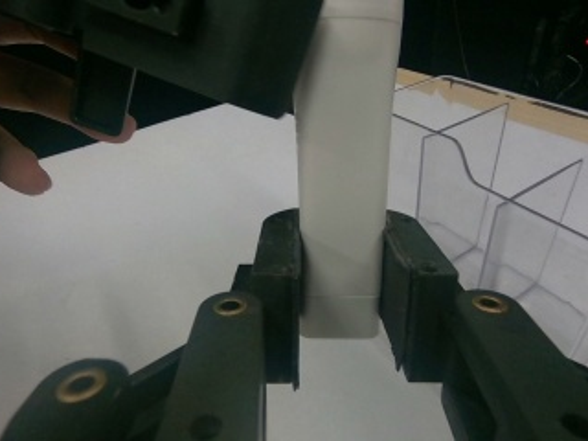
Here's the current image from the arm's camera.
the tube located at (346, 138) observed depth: 80mm.
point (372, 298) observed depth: 90mm.
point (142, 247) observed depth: 293mm.
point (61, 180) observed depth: 388mm.
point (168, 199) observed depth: 342mm.
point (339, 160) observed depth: 81mm.
